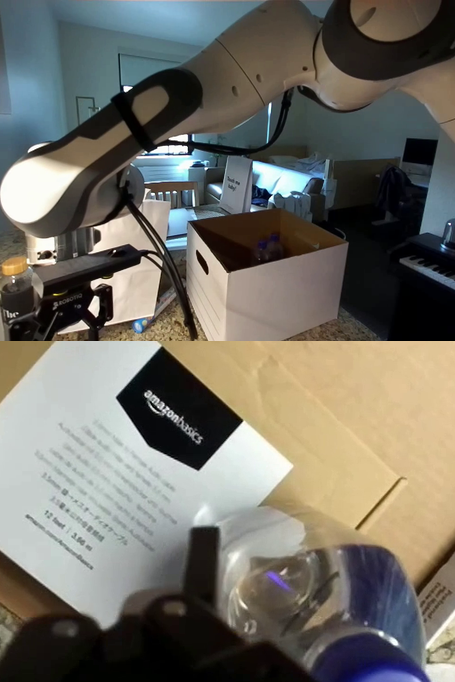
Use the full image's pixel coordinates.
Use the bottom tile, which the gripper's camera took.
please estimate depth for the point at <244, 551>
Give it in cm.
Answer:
26.0
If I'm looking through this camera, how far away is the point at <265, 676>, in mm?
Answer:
93
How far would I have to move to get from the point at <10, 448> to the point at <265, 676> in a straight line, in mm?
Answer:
254
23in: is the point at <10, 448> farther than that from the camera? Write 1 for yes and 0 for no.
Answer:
0
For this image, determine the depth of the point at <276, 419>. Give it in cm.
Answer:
32.8
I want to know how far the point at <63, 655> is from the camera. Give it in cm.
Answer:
10.6
